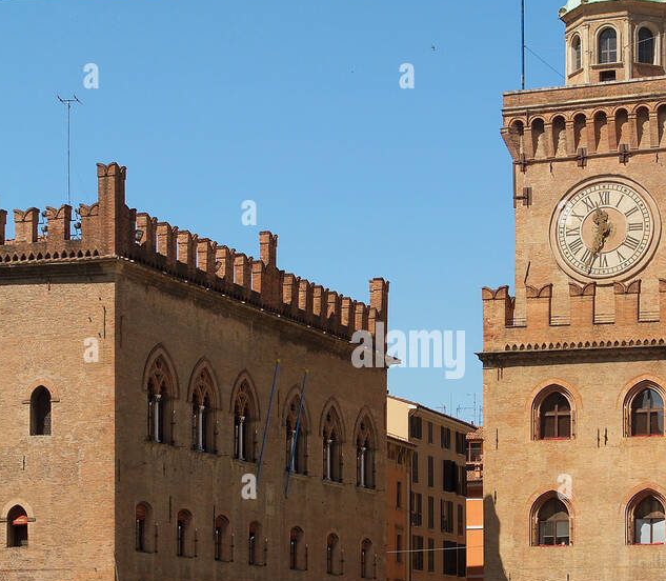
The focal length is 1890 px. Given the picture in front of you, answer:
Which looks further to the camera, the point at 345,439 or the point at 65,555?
the point at 345,439

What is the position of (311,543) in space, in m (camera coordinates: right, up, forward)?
(-0.69, -8.17, 60.83)

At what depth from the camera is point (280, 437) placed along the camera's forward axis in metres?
59.0

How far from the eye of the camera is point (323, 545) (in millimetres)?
61806

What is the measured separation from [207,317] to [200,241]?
223 cm

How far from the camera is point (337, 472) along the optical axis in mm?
63485

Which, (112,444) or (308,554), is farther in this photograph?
(308,554)

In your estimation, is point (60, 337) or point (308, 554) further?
point (308, 554)

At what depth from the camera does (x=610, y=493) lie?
5126 cm

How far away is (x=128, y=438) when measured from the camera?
49.6 metres

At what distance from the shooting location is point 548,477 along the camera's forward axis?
52030 mm

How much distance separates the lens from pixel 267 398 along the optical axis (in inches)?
2301

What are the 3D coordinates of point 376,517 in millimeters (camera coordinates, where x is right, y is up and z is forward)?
(1518, -8008, 66516)

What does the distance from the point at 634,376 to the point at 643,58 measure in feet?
36.2

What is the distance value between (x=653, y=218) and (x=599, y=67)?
5550mm

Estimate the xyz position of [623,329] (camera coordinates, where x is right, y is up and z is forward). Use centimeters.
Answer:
(802, -108, 5203)

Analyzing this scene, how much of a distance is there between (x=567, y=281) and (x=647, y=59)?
7.65 meters

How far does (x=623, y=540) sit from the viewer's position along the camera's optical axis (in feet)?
167

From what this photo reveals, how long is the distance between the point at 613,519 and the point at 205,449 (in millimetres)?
11907

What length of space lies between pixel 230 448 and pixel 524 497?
916 cm

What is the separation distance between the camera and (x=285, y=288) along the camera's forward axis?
60.7m
